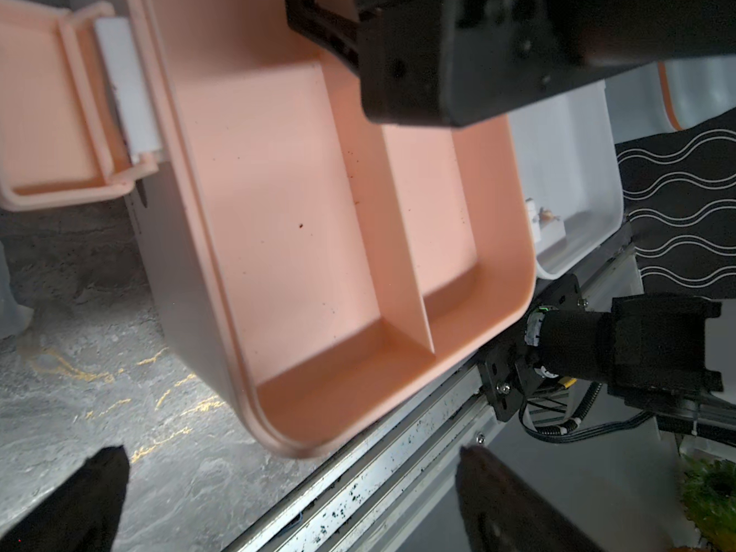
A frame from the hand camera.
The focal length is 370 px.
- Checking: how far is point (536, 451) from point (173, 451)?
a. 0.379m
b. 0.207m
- a
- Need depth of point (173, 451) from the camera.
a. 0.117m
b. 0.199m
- b
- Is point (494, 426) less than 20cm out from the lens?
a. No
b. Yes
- a
